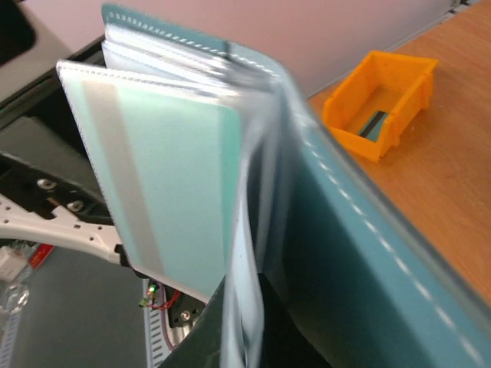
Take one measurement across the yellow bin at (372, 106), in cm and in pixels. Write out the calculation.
Actual span ≈ 12.8 cm
Edges: (353, 72), (410, 120)
Span in pixels = √((410 - 353)² + (120 - 72)²) = 75 px
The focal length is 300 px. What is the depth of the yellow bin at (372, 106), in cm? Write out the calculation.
Depth = focal length × actual span / span in pixels = 300 × 12.8 / 75 = 51.2 cm
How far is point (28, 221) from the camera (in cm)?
39.8
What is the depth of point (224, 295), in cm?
7.4
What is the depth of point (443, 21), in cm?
63.4
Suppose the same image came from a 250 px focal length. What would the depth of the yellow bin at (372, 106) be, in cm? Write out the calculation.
Depth = focal length × actual span / span in pixels = 250 × 12.8 / 75 = 42.7 cm
